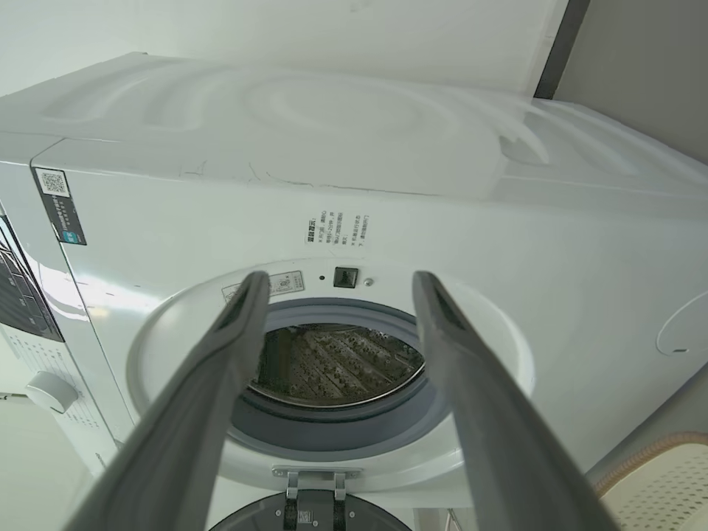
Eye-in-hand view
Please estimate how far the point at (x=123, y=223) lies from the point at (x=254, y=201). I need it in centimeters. ~10.8 centimeters
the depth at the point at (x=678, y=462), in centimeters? ~37.3 centimeters
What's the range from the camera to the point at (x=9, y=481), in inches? ~45.1 inches
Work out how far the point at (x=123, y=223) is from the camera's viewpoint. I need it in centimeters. ~27.3 centimeters
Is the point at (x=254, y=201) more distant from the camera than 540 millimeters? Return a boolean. false
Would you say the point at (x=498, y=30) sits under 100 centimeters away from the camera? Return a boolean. true
